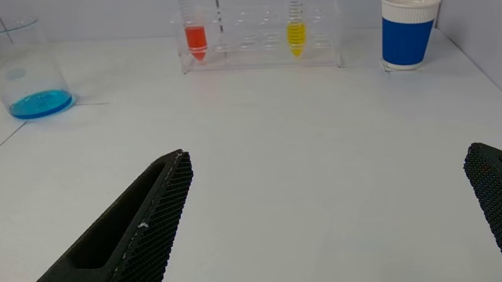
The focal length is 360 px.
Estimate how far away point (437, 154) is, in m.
0.357
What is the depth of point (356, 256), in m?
0.263
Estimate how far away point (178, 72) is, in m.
0.537
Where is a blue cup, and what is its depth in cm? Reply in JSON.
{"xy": [410, 7], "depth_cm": 45.5}
